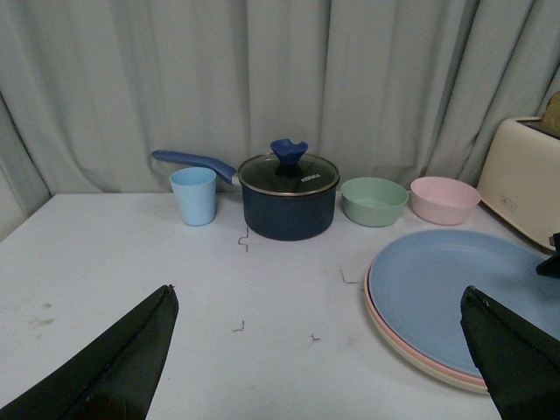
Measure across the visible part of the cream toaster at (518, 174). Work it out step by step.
Physical size ≈ 20.0 cm
Endpoints: (518, 117), (518, 230)
Size in pixels = 230 - 117 = 113 px
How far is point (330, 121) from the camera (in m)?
0.609
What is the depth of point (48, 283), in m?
0.482
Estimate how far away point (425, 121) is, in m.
0.620
